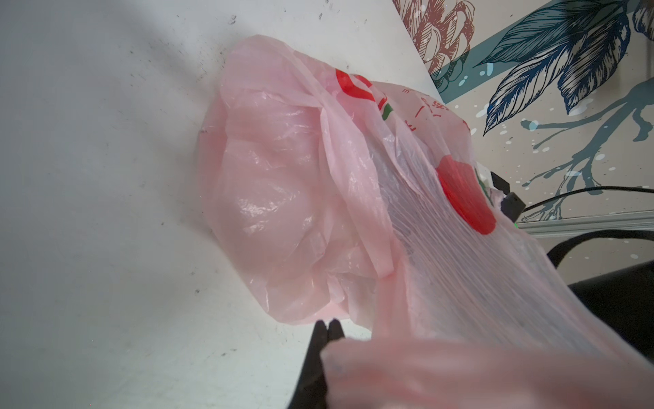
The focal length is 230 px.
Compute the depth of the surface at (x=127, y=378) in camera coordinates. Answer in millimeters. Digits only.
121
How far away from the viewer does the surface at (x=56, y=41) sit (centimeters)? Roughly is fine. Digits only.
12
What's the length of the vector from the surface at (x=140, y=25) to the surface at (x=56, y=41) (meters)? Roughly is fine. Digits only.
0.05
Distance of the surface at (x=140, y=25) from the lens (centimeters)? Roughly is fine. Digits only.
15
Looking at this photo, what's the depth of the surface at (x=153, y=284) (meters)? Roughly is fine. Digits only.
0.13
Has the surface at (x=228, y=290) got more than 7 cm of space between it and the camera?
Yes.
